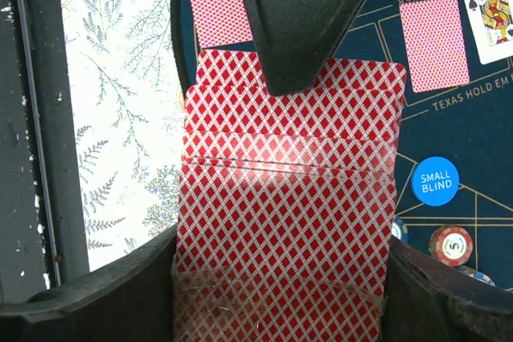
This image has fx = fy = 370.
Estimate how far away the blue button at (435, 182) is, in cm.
37.7
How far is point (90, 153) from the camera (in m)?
0.338
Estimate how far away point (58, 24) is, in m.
0.328
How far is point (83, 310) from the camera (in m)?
0.065
